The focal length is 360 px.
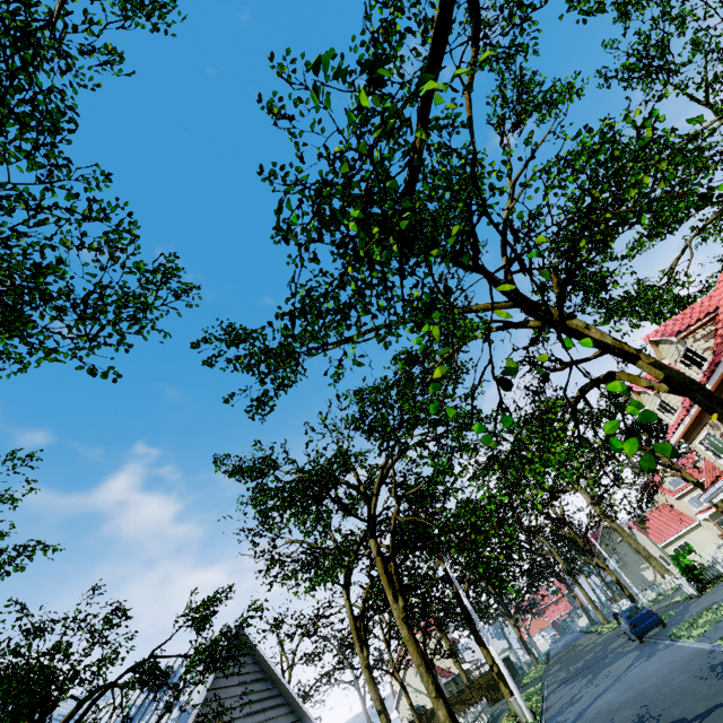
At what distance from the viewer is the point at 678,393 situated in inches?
352

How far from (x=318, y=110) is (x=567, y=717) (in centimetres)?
2228

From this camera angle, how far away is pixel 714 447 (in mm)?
19547

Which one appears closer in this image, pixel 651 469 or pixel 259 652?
pixel 651 469

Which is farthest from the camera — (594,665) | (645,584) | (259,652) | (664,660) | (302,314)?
(645,584)

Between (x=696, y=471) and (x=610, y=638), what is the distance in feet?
91.1

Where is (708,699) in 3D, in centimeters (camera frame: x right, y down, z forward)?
(816, 795, 849)

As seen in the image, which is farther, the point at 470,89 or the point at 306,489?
the point at 306,489

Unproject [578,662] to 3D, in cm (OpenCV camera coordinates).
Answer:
(1644, 2276, 2733)

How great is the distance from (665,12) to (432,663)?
4940 cm

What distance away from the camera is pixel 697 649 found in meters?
12.9

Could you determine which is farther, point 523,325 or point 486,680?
point 486,680

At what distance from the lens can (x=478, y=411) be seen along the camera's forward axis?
2270cm

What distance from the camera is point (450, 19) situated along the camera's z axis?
3893 millimetres

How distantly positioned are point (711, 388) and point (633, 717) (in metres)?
12.9

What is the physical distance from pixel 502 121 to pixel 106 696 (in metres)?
32.2

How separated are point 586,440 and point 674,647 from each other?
2030cm

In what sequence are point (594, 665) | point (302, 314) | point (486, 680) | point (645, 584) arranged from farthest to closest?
point (645, 584)
point (486, 680)
point (594, 665)
point (302, 314)

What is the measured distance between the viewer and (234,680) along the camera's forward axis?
10.9 metres

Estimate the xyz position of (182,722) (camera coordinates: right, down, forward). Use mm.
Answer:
(-4346, 8760, 8773)

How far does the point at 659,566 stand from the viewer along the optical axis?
3938cm

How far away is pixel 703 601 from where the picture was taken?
19.7 m

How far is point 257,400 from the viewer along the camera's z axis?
1314cm
